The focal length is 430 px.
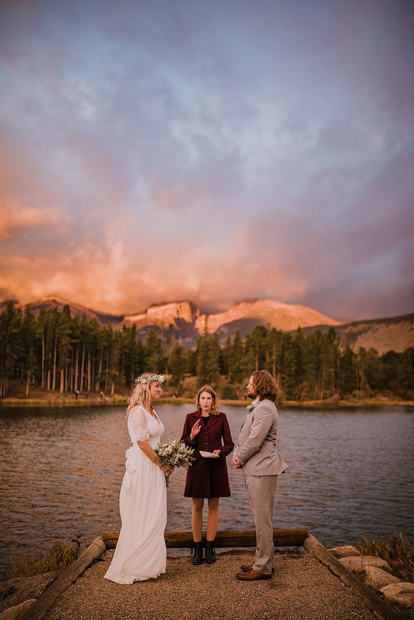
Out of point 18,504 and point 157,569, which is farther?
point 18,504

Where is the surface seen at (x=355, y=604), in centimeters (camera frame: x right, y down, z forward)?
(188, 376, 542)

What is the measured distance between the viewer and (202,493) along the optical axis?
6832 millimetres

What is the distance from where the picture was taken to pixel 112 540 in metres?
7.62

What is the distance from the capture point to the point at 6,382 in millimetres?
66250

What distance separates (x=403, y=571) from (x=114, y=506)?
9448 mm

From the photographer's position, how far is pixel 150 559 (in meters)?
6.34

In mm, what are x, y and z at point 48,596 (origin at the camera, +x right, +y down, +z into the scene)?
(-2046, 3710, 5500)

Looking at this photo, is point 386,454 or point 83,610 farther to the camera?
point 386,454

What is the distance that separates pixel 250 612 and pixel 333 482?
15.1 m

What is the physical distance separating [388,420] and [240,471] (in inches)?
1425

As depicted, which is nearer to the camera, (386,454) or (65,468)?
(65,468)

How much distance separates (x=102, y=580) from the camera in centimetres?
625

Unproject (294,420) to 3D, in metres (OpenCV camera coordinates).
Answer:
(10.28, 12.95, 49.97)

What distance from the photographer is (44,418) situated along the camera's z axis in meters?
41.7

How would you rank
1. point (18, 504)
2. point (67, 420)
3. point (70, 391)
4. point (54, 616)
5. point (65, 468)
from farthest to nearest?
point (70, 391) > point (67, 420) > point (65, 468) > point (18, 504) > point (54, 616)

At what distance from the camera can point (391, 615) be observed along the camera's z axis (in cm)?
500

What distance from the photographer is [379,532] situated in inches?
499

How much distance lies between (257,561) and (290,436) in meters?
29.4

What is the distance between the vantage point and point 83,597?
5.65 metres

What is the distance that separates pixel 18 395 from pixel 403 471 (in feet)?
205

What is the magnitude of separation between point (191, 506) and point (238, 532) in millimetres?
8564

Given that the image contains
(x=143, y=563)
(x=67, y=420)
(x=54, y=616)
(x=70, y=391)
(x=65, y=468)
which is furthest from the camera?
(x=70, y=391)
